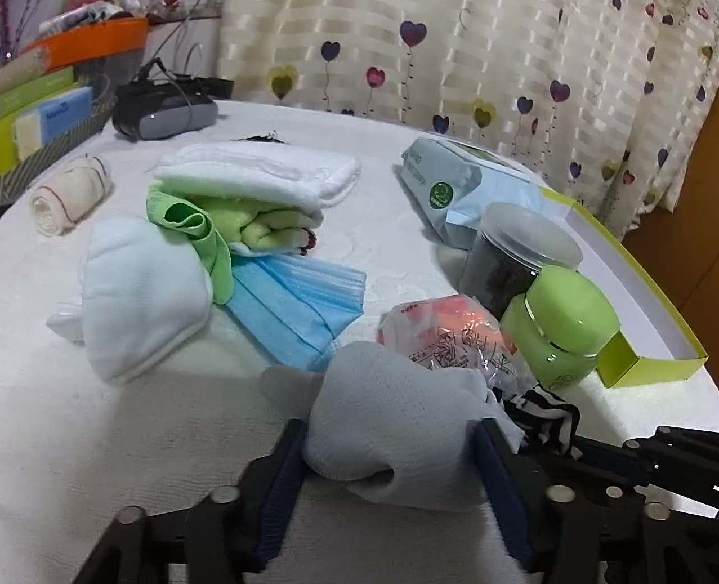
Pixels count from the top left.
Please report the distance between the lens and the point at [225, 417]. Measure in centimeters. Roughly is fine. 13 centimeters.
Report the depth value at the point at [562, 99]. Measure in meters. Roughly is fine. 0.72 meters.
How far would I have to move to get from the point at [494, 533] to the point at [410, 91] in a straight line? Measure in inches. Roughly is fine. 32 inches.
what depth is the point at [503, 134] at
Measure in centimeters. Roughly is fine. 75 centimeters.
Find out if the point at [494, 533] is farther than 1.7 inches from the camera Yes.
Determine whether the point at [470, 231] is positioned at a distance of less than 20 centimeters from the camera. No.
